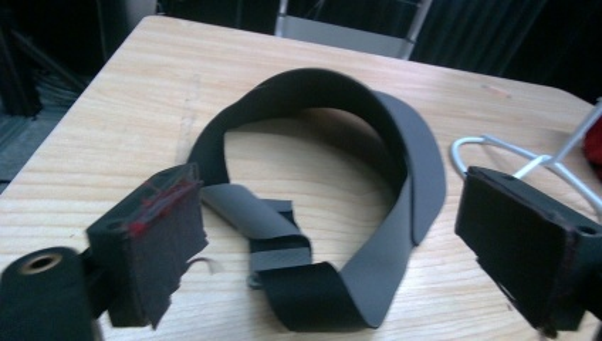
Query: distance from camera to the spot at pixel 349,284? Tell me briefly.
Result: About 5.8 inches from the camera.
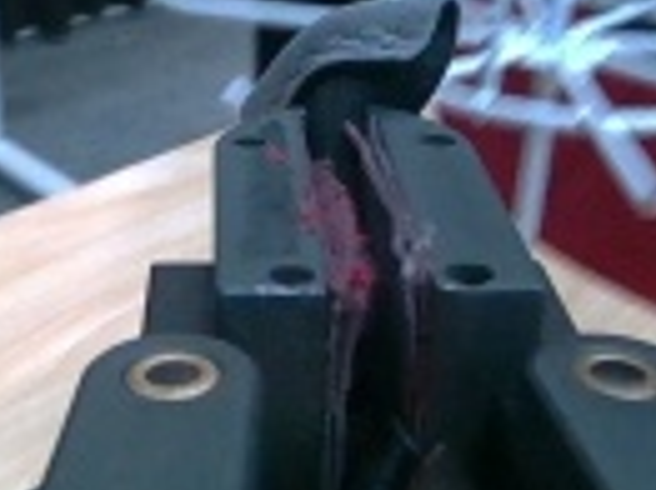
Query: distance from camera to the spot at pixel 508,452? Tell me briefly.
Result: About 3.2 inches from the camera.
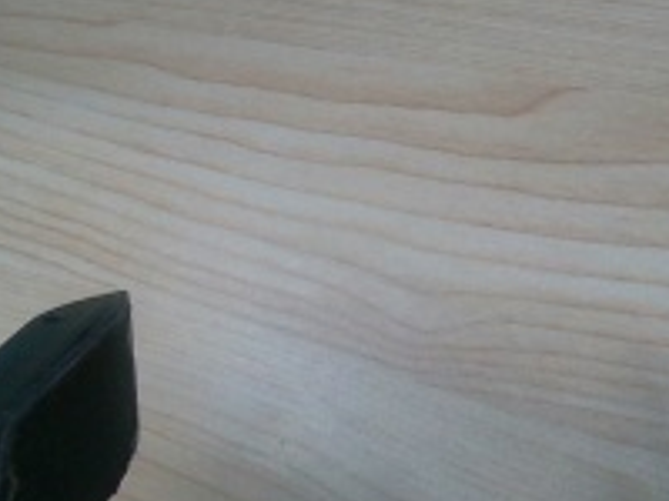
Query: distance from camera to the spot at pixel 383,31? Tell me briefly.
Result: About 7.8 inches from the camera.
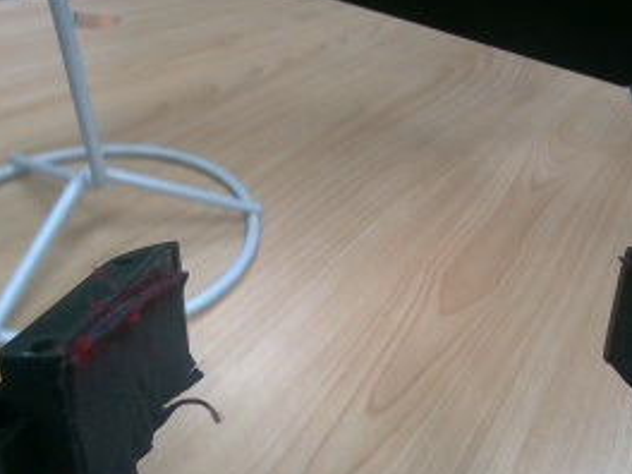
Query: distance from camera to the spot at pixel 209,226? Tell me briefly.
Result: About 9.5 inches from the camera.
